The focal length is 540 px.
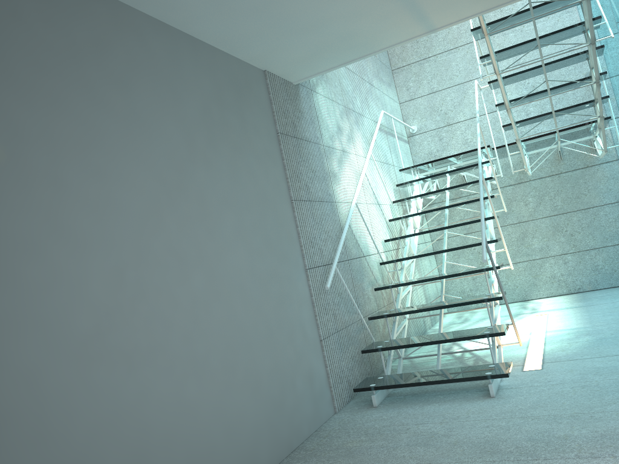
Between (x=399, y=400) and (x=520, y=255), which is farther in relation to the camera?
(x=520, y=255)

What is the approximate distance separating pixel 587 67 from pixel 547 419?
4.27 meters

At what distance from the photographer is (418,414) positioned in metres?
2.64

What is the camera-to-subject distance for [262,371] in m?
2.42

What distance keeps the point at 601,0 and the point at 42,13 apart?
383 cm

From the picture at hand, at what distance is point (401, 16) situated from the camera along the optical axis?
9.21ft

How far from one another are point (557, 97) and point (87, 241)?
16.8 feet

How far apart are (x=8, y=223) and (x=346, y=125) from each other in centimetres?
308

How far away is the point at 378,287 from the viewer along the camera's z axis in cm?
369

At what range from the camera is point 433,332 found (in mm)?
4872

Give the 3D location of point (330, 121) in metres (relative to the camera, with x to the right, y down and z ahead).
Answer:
(0.16, -0.68, 3.95)

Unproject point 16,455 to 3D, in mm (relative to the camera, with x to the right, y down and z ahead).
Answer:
(-738, 609, 1348)

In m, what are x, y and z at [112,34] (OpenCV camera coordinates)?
(-0.75, -0.68, 2.04)

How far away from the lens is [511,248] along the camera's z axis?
5649 millimetres

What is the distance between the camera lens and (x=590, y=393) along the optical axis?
2432mm

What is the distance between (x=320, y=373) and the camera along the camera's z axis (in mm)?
2923

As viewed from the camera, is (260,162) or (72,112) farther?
(260,162)

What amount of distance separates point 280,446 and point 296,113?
6.44ft

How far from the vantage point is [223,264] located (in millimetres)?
2343

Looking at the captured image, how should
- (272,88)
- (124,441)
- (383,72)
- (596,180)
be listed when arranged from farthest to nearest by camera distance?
1. (383,72)
2. (596,180)
3. (272,88)
4. (124,441)

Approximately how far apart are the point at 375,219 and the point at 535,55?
2.73m

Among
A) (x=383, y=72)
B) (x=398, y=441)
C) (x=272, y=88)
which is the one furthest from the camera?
(x=383, y=72)

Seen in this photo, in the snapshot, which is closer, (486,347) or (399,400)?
(399,400)
